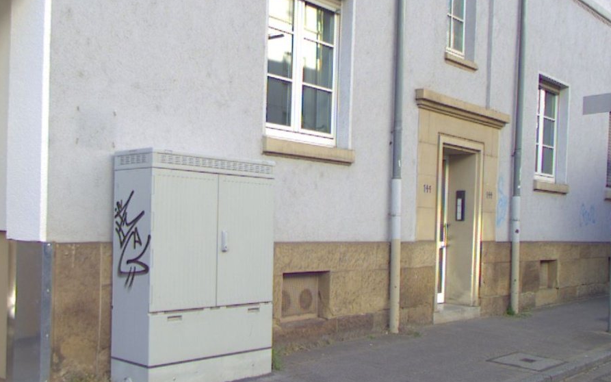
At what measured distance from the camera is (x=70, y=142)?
199 inches

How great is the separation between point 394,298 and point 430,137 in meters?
2.18

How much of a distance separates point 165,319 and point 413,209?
468cm

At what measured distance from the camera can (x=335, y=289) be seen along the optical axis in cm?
764

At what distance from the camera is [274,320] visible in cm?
687

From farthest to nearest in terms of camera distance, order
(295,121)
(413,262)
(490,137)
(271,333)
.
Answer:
(490,137) > (413,262) > (295,121) > (271,333)

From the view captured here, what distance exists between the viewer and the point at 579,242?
13629 mm

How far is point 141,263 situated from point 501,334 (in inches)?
207

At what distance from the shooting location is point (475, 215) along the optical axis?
1050cm

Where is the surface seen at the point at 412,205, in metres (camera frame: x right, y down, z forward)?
(1.35, 0.19, 9.00)

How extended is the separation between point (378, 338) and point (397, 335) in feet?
1.00

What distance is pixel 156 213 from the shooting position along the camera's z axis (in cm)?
502

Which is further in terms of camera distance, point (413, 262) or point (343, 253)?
point (413, 262)

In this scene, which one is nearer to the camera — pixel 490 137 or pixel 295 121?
pixel 295 121

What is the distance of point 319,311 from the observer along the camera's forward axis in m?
7.66

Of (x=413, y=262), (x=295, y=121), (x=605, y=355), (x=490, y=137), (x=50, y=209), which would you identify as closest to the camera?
(x=50, y=209)

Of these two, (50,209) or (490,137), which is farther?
(490,137)

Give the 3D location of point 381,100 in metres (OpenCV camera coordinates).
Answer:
(0.88, -1.03, 8.41)

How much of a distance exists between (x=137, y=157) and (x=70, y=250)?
861mm

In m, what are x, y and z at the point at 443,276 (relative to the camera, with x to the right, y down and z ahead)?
(2.06, 1.26, 10.66)

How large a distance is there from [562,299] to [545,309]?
5.37ft

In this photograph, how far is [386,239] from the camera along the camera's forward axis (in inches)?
333

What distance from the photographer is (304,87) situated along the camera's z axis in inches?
327
